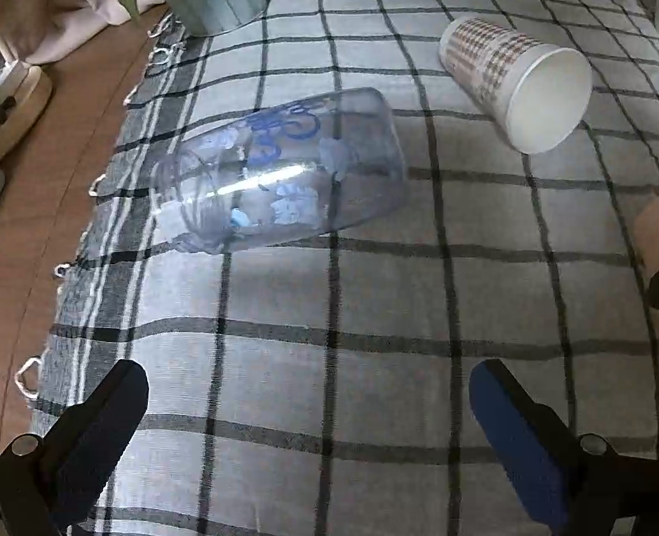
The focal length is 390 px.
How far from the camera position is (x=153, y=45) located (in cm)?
36.3

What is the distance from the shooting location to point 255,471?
0.165 metres

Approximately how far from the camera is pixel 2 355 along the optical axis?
0.716 ft

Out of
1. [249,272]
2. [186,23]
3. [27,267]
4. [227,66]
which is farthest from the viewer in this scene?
[186,23]

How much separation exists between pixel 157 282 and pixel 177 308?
0.024 metres

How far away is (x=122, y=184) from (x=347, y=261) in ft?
0.595

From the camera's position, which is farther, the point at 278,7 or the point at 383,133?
the point at 278,7

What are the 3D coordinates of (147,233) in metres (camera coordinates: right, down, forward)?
(-0.118, -0.021, 0.234)

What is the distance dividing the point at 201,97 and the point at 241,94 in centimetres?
3.8

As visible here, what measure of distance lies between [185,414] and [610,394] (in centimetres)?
21.7

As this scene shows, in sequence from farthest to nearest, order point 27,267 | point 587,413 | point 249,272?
point 27,267 > point 249,272 > point 587,413

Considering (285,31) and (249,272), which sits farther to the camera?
(285,31)

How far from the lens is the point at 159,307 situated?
21.0cm

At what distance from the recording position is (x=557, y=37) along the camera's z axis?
0.884 ft

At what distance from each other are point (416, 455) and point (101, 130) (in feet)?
1.189

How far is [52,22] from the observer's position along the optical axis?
409mm

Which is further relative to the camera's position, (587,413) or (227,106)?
(227,106)

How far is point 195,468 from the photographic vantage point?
168 mm

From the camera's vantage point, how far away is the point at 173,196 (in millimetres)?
171

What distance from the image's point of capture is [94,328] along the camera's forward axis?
0.210 metres

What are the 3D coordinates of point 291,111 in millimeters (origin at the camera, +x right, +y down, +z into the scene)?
(-17, -71, 168)

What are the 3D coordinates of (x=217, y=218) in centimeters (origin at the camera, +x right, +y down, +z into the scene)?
(-5.1, -2.2, 17.2)

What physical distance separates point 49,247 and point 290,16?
309mm
